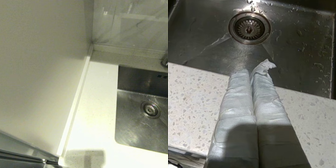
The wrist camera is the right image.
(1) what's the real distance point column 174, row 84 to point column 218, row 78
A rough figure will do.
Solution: Around 5 centimeters.
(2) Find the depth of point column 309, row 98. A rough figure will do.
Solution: Its depth is about 25 centimeters.
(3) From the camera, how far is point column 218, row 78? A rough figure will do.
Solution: It's about 24 centimeters away.
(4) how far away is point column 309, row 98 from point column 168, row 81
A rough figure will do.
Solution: Just about 17 centimeters.
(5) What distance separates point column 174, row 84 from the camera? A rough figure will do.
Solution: Depth: 23 centimeters.
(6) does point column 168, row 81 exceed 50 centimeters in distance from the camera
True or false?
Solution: False
